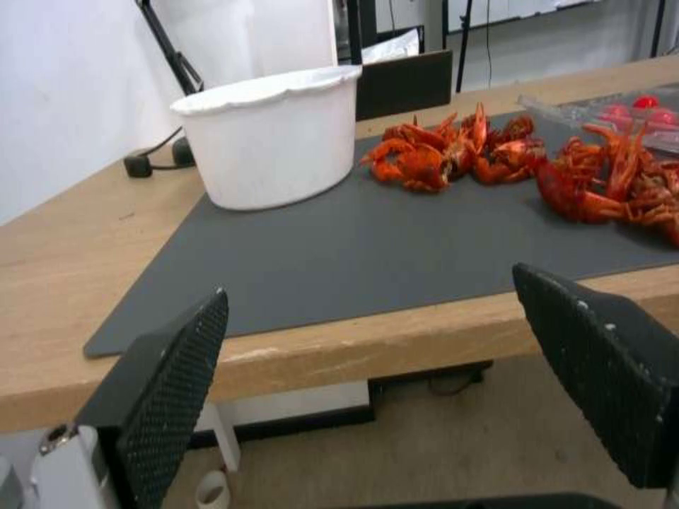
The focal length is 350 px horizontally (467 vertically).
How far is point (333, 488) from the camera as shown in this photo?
3.318ft

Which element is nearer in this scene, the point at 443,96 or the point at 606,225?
the point at 606,225

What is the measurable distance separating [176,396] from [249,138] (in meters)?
0.274

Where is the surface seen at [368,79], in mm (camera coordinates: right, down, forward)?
(56, -255, 655)

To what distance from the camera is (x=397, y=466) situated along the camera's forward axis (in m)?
1.033

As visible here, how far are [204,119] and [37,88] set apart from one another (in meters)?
0.716

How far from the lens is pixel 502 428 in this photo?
1.073 metres

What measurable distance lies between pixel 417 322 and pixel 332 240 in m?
0.115

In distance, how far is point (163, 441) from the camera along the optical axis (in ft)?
0.259

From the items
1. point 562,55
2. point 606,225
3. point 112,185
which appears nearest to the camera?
point 606,225

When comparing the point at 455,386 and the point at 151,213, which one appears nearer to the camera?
the point at 151,213

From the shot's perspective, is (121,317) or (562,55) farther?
(562,55)

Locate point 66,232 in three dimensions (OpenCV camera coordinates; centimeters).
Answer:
(-34.2, -2.3, 42.7)

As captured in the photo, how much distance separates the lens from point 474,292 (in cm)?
20.6

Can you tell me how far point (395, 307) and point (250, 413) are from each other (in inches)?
42.30

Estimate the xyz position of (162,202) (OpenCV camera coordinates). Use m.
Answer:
(-0.238, -0.056, 0.461)

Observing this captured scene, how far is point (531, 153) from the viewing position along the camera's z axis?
32.0 cm

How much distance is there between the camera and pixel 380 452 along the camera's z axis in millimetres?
1075

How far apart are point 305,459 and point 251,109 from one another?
0.969 metres

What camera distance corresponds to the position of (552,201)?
263 millimetres

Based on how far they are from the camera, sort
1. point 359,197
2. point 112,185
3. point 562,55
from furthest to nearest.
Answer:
point 562,55
point 112,185
point 359,197

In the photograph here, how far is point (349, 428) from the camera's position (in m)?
1.148

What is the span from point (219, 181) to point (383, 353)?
0.823ft
